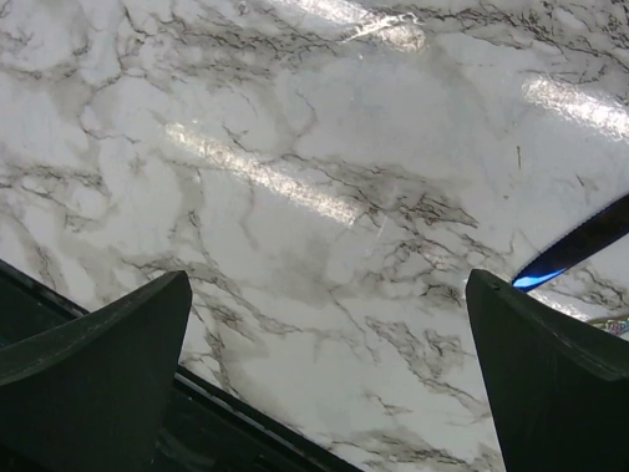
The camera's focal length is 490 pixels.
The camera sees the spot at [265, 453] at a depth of 0.398 m.
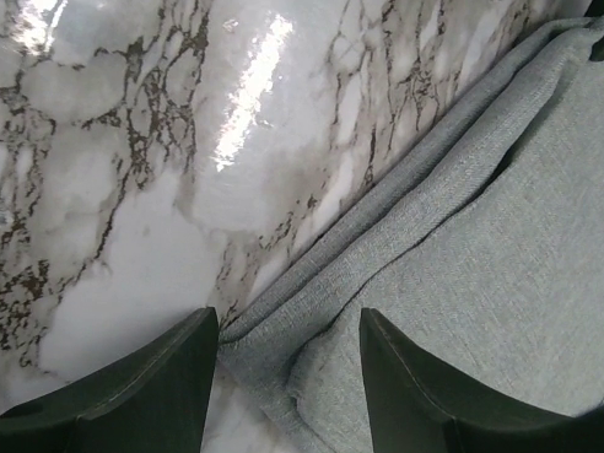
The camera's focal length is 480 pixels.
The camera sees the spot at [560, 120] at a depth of 0.234 m.
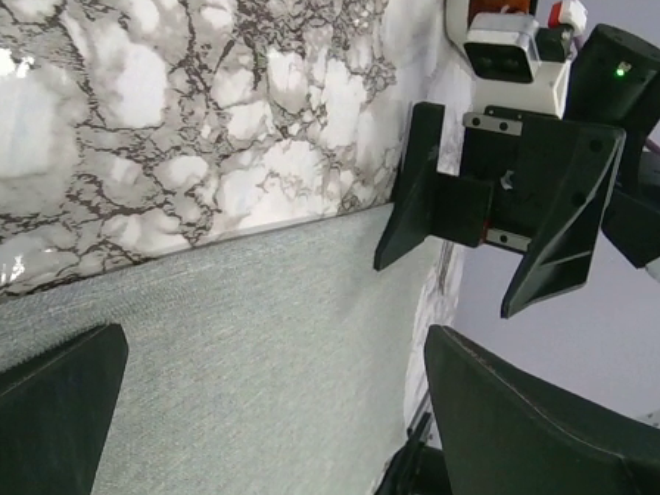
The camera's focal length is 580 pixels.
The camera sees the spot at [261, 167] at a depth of 0.217 m.
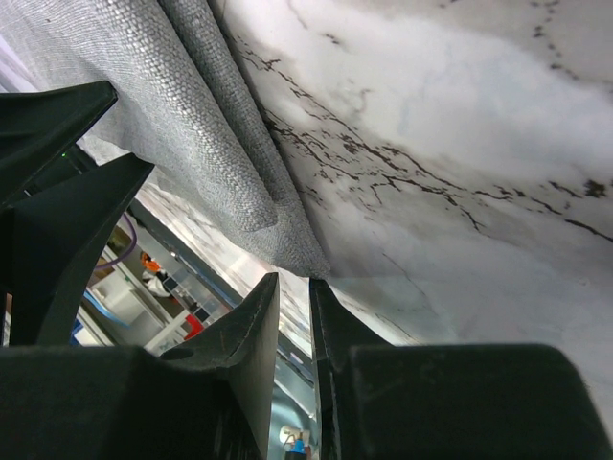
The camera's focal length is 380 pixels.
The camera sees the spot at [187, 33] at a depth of 0.085 m.
